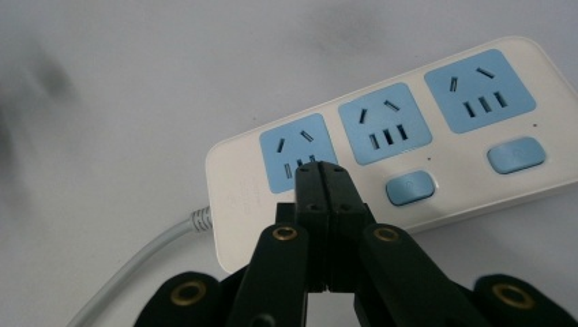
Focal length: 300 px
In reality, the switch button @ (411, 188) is 1.1 cm wide.
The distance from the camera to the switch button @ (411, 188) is 12.2 cm.
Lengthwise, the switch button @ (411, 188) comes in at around 1.9 cm.
